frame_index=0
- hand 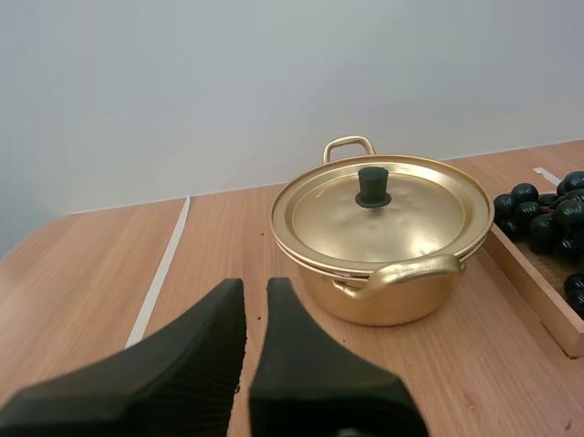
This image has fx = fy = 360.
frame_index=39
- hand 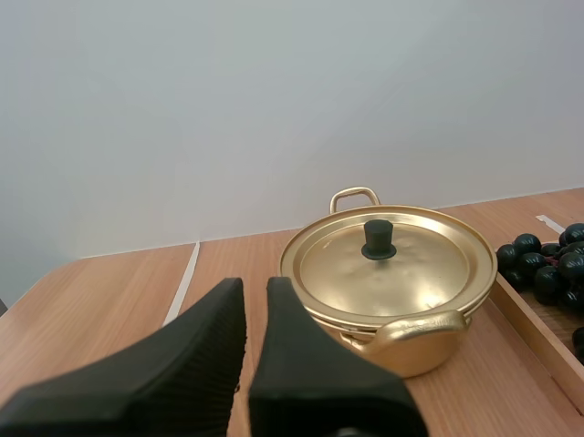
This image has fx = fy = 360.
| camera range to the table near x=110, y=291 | 435 mm |
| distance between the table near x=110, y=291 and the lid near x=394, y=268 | 351 mm |
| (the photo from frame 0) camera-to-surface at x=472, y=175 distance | 447 mm |
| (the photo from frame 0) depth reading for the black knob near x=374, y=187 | 267 mm |
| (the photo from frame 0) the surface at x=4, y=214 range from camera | 509 mm |
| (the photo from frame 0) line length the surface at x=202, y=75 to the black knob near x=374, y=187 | 272 mm |
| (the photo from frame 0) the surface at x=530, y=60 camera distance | 428 mm |
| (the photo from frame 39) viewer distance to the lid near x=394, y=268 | 269 mm |
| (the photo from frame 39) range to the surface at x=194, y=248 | 505 mm |
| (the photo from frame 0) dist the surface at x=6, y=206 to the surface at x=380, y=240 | 540 mm |
